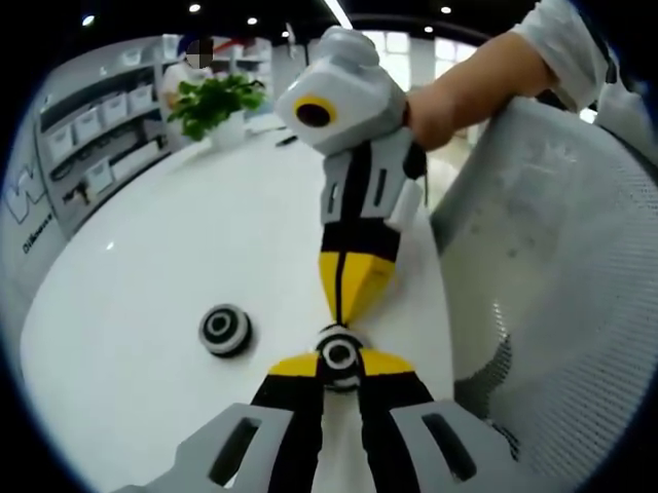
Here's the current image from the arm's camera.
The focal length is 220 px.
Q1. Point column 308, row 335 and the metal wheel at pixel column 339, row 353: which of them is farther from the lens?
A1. point column 308, row 335

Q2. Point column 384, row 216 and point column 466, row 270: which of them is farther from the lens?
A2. point column 466, row 270

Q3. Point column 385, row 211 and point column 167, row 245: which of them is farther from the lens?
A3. point column 167, row 245

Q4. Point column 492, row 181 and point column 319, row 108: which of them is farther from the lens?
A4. point column 492, row 181

